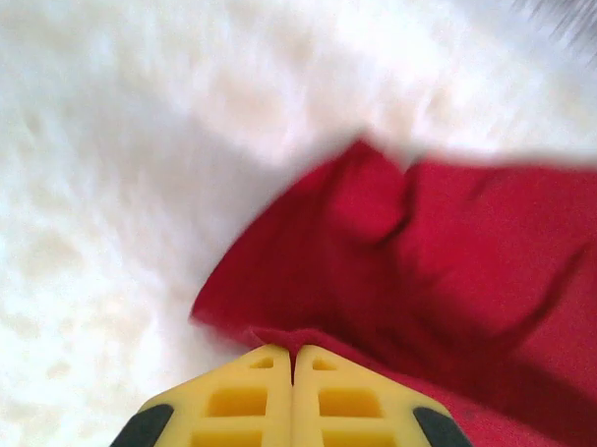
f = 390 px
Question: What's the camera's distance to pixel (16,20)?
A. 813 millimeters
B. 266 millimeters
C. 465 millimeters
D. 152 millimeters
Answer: B

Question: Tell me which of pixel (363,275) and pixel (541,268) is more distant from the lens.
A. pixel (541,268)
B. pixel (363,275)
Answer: A

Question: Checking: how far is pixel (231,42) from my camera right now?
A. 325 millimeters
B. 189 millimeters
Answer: A

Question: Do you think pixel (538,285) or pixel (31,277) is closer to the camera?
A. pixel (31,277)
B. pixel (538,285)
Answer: A

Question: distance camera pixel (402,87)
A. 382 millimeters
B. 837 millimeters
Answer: A

